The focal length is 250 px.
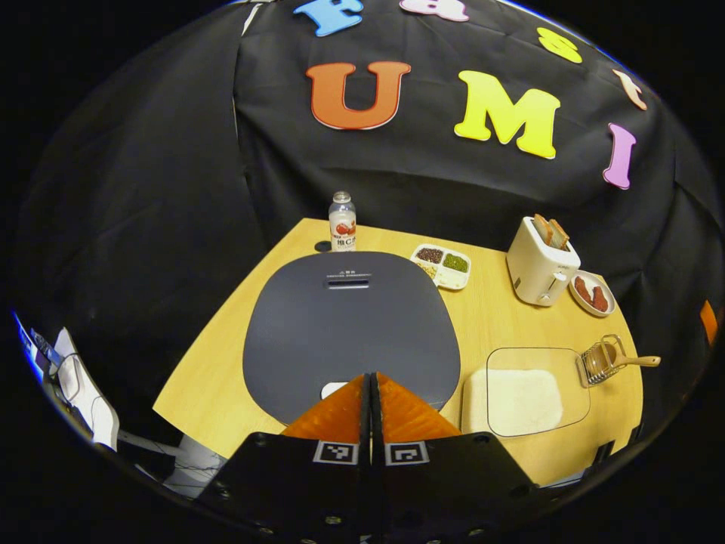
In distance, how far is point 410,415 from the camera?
8.9cm

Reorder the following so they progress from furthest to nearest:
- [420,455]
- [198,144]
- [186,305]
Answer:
[186,305]
[198,144]
[420,455]

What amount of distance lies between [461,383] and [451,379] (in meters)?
0.22

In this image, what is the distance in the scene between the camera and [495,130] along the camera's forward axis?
1.713ft

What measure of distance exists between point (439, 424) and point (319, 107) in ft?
2.75

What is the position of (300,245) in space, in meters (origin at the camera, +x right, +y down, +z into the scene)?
(-0.176, -0.087, 0.668)

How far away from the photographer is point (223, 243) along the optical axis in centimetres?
78.0

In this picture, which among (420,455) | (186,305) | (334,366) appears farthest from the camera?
(186,305)

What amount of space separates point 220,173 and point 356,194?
48.5 cm

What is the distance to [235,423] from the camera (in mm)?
280

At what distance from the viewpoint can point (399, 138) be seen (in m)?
0.62

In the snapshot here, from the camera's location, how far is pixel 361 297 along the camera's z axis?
24.6 cm

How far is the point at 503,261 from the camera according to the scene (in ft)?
2.07

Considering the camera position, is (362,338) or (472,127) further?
(472,127)

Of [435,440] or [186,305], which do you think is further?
[186,305]

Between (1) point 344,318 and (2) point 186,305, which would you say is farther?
(2) point 186,305

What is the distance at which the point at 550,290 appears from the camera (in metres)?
0.43

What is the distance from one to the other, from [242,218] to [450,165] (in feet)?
2.48

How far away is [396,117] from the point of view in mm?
573

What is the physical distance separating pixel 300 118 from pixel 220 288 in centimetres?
75.6

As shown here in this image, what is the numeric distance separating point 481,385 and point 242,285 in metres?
0.55

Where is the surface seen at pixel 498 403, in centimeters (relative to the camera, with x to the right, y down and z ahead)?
(21.8, 24.6, 29.4)

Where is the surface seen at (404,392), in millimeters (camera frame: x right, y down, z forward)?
(21, 73, 113)
